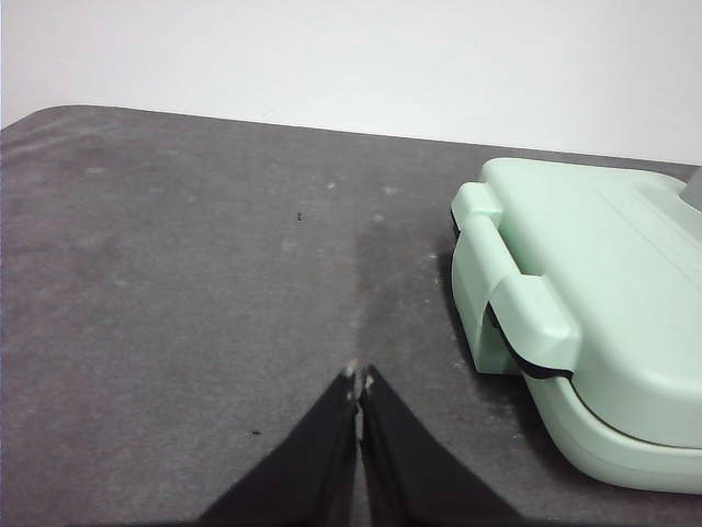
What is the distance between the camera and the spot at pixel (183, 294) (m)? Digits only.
0.341
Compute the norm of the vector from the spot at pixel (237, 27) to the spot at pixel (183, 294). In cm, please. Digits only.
43.0
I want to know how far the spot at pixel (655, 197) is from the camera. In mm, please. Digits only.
354
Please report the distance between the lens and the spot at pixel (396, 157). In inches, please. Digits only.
24.6
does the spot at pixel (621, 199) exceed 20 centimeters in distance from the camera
Yes
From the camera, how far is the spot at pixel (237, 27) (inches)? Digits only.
24.8
